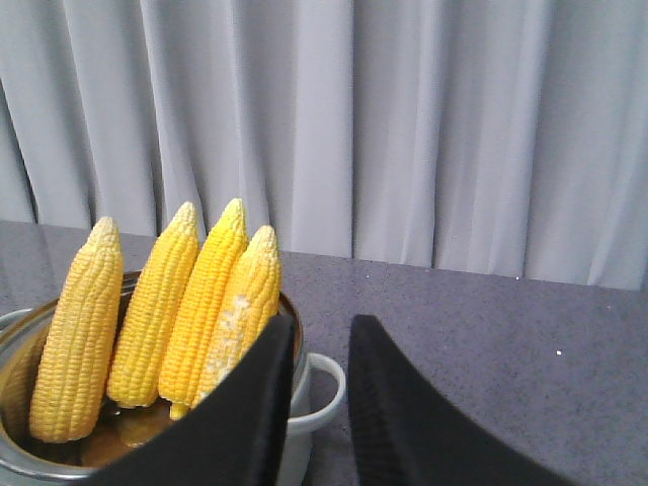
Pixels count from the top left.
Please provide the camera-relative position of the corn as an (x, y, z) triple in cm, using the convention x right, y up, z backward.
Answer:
(-19.1, -10.4, -39.4)
